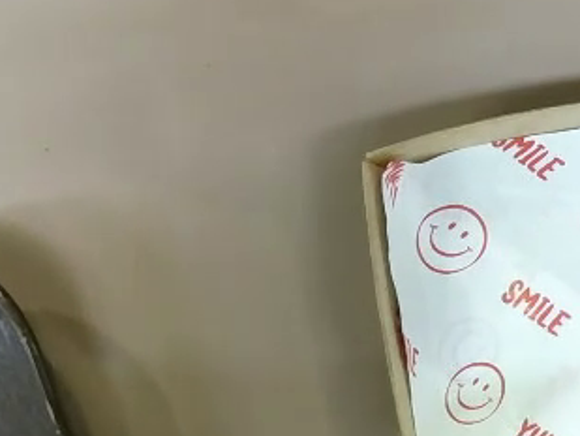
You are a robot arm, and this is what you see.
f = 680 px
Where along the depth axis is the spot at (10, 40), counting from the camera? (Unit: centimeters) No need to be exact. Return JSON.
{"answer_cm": 18}
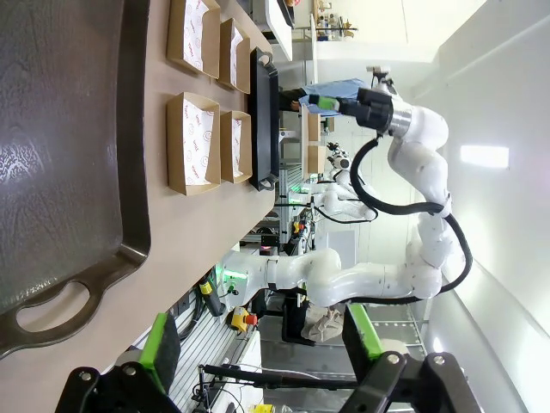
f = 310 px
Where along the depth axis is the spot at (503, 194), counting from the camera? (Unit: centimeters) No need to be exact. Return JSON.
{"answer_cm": 236}
